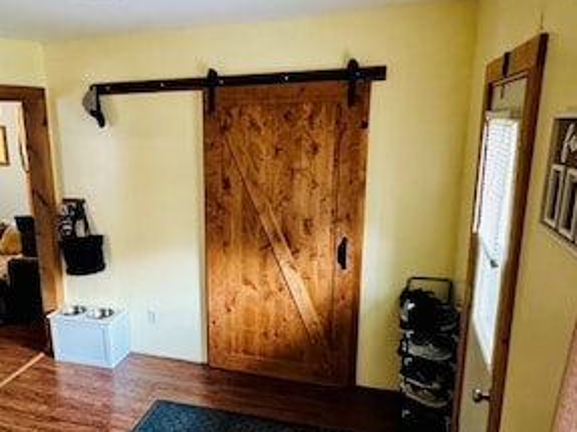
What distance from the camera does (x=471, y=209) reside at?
9.83ft

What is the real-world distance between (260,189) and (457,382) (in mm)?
1632

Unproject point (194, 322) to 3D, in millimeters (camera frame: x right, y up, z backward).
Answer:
(-750, -822, -3891)

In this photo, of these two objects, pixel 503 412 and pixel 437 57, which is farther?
pixel 437 57

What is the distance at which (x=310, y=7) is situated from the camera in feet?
10.0

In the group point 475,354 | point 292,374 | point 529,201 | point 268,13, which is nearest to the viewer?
point 529,201

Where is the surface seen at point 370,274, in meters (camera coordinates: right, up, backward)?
(0.49, -0.39, -3.54)

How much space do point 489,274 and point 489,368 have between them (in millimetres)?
484

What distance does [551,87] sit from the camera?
1578mm

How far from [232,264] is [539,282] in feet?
7.90

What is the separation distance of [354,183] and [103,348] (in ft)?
7.17

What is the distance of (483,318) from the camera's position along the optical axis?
242 centimetres

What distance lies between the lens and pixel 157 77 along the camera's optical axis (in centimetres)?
355

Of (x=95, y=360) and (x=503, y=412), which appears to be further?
(x=95, y=360)

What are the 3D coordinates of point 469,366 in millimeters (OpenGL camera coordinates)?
(790, -701, -2553)

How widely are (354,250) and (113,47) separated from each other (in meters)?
2.15

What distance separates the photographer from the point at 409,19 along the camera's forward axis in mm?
3245

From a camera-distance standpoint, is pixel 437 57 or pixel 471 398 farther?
pixel 437 57

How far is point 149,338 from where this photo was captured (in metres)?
3.98

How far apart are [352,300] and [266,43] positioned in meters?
1.74

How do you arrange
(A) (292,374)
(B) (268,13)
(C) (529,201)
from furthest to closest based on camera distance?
(A) (292,374) > (B) (268,13) > (C) (529,201)

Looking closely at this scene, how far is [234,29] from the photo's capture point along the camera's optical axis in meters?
3.40

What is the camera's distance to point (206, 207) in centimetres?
365
